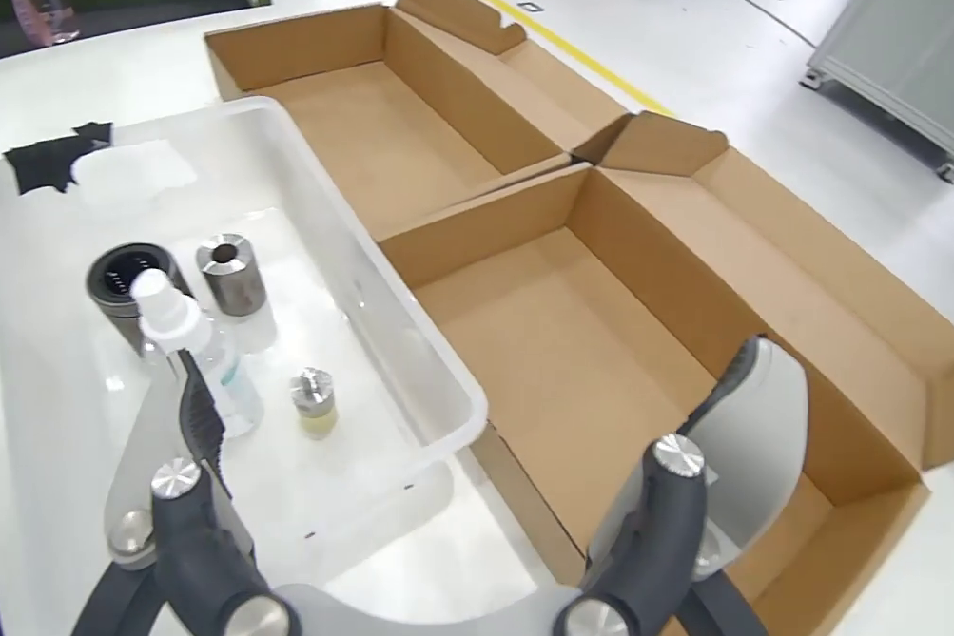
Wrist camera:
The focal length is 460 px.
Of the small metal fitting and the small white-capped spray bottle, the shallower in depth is the small white-capped spray bottle.
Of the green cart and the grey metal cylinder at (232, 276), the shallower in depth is the grey metal cylinder.
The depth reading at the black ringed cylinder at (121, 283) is 29.0 cm.
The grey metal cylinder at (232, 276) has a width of 3.5 cm.
